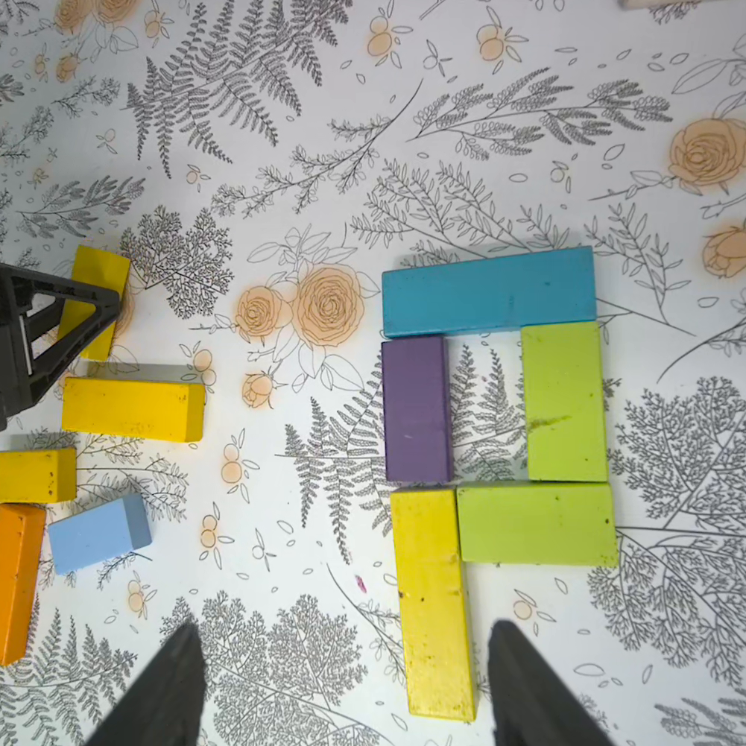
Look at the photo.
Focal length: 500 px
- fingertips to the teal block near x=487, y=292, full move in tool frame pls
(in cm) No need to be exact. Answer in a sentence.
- 6 cm to the right, 2 cm up and 15 cm forward to get there.
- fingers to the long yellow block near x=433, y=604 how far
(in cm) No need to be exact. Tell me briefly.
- About 14 cm.
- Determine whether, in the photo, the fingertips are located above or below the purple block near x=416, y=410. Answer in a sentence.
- In the photo, the fingertips are below the purple block near x=416, y=410.
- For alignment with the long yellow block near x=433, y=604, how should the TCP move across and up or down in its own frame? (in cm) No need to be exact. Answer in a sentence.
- The alignment correction needed for the long yellow block near x=433, y=604 in the gripper's own frame is 4 cm to the right and 10 cm down.
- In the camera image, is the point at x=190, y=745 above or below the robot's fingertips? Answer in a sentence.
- The point at x=190, y=745 appears below the robot's fingertips in the camera image.
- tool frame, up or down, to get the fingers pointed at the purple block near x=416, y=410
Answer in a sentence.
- In the end effector's frame, the vertical direction toward the purple block near x=416, y=410 is down.
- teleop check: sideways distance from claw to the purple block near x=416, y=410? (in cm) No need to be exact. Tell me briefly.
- Just about 3 cm to the right.
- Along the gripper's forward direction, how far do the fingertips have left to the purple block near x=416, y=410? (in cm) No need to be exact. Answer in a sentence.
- It's 13 cm.
